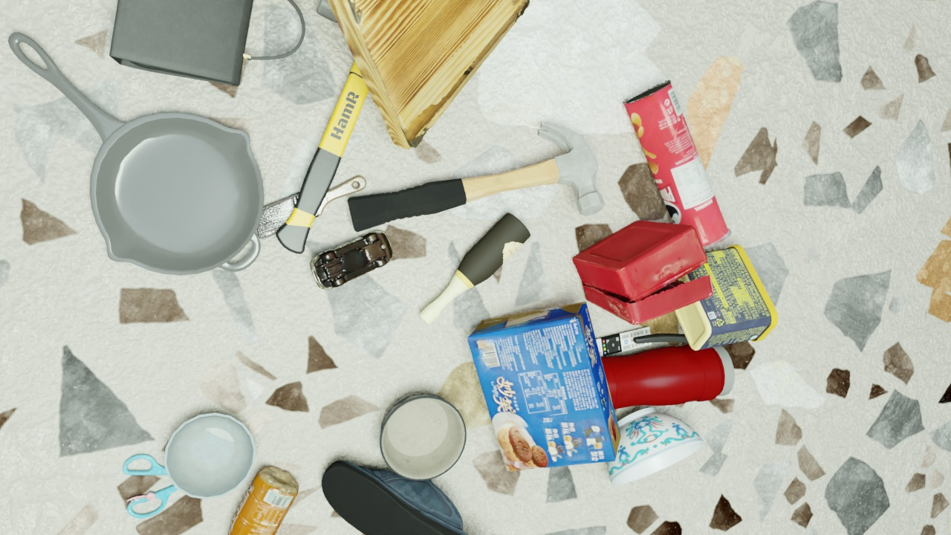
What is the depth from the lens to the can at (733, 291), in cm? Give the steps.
Edges: (711, 250), (749, 341)
Actual size across the view ≈ 14.0 cm
Apparent size = √((749 − 711)² + (341 − 250)²) = 99 px
Focal length ≈ 680 px
Depth = focal length × actual size ÷ apparent size = 680 × 14.0 ÷ 99 = 96.2 cm
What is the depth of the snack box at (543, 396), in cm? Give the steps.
Edges: (523, 312), (561, 466)
Actual size across the view ≈ 21.3 cm
Apparent size = √((561 − 523)² + (466 − 312)²) = 159 px
Depth = focal length × actual size ÷ apparent size = 680 × 21.3 ÷ 159 = 91.1 cm
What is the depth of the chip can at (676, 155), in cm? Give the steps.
Edges: (646, 90), (708, 246)
Actual size across the view ≈ 23.6 cm
Apparent size = √((708 − 646)² + (246 − 90)²) = 168 px
Depth = focal length × actual size ÷ apparent size = 680 × 23.6 ÷ 168 = 95.5 cm
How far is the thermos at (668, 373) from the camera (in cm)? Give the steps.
Edges: (607, 384), (733, 367)
Actual size across the view ≈ 18.4 cm
Apparent size = √((733 − 607)² + (384 − 367)²) = 127 px
Depth = focal length × actual size ÷ apparent size = 680 × 18.4 ÷ 127 = 98.5 cm
